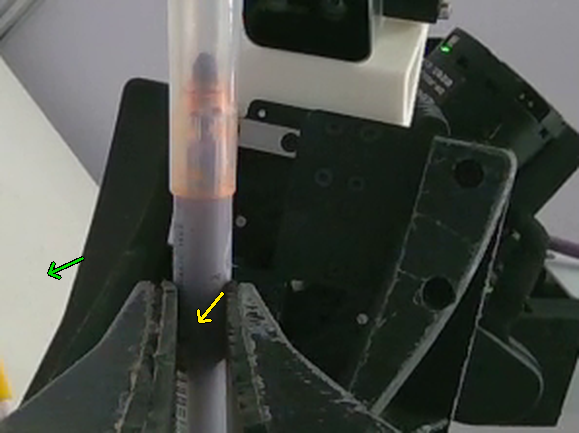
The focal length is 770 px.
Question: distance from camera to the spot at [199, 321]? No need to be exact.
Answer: Depth: 14 cm.

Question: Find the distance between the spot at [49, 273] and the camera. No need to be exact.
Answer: About 61 cm from the camera.

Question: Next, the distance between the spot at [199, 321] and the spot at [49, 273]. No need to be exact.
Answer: About 50 cm apart.

